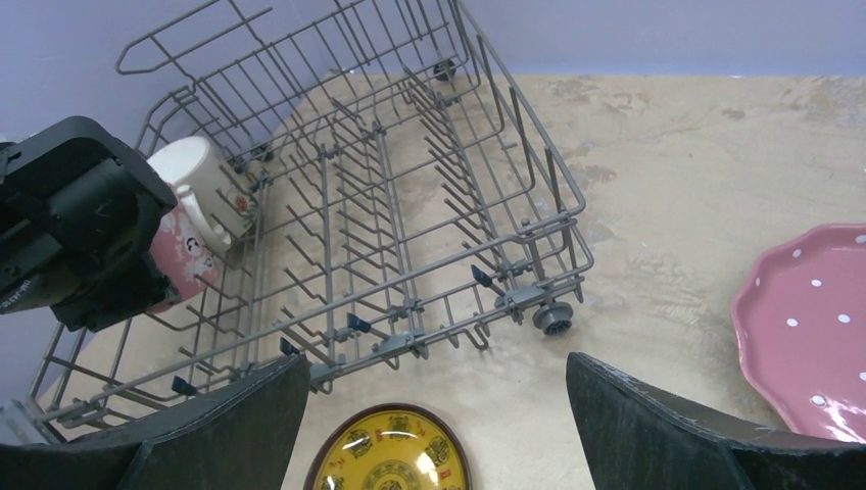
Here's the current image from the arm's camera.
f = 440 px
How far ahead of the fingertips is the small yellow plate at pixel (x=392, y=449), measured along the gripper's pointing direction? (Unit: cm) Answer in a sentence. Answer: Ignoring sideways offset, the small yellow plate at pixel (x=392, y=449) is ahead of the fingertips along the tool axis by 8.7 centimetres.
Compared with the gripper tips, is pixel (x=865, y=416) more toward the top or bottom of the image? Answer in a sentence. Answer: Pixel (x=865, y=416) is nearer the bottom of the image than the gripper tips.
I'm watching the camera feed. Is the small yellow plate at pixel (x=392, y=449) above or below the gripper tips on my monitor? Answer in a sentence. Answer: The small yellow plate at pixel (x=392, y=449) appears below the gripper tips in the photo.
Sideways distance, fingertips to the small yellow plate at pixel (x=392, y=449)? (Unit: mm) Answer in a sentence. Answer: To be in line with the small yellow plate at pixel (x=392, y=449), the fingertips should slide 39 millimetres left.
